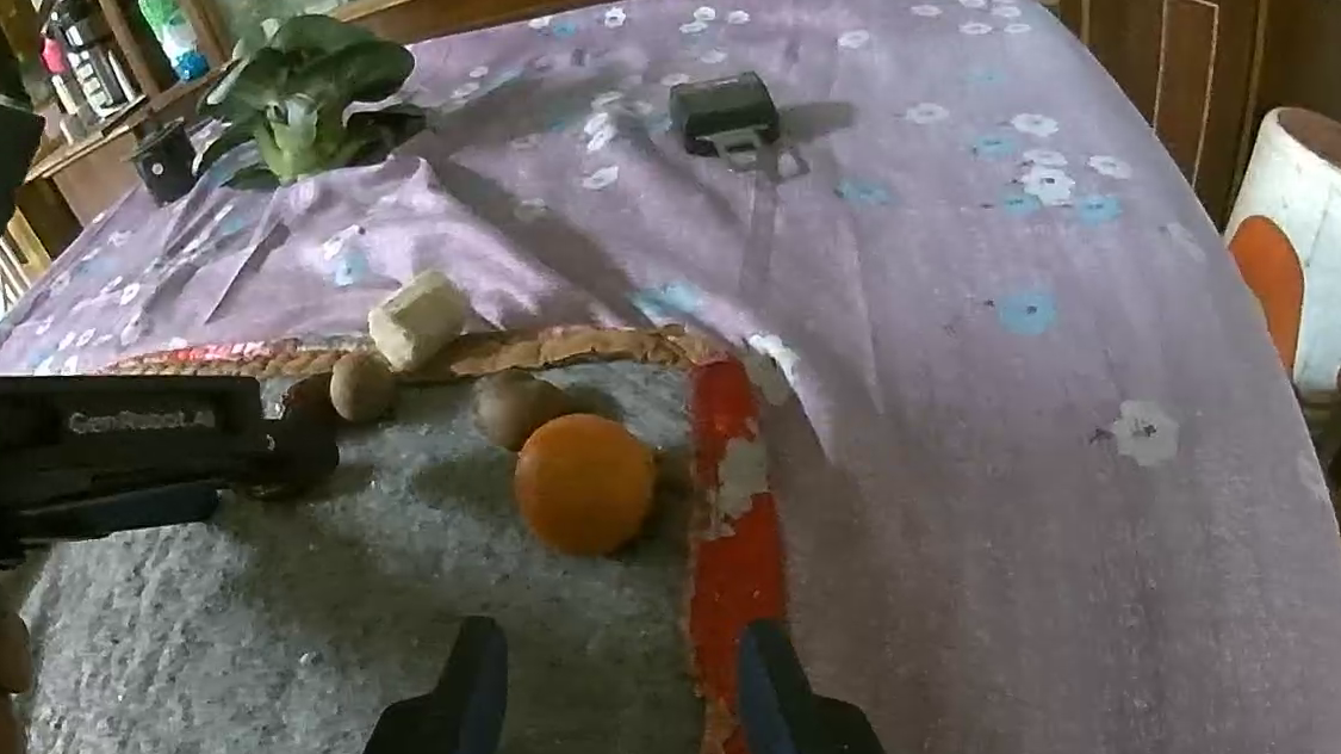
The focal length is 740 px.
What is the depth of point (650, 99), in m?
0.40
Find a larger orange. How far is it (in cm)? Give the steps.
Position in the image: (587, 475)
Edge pixels: (518, 463), (650, 507)
Apparent size = sqrt((650 - 518)^2 + (507 - 463)^2) = 139 px
Physical size: about 3.3 cm
Distance = focal length * physical size / apparent size = 740 * 3.3 / 139 = 17.6 cm
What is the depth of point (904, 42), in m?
0.38
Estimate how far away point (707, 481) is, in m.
0.19
